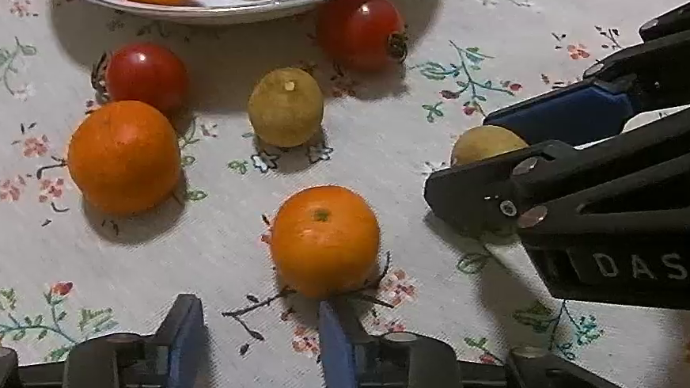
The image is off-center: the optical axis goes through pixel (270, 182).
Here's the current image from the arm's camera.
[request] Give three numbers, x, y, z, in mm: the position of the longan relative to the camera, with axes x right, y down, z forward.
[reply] (7, -23, 190)
